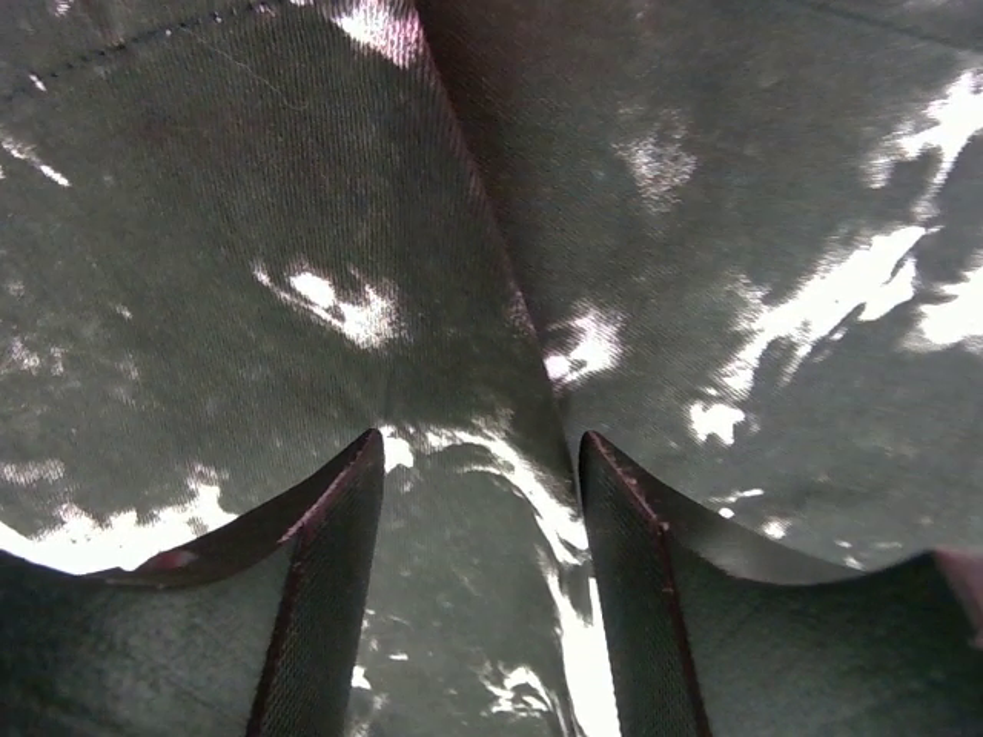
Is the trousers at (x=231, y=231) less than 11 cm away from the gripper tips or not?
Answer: Yes.
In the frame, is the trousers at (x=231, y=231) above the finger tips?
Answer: Yes.
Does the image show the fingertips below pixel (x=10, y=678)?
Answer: No.
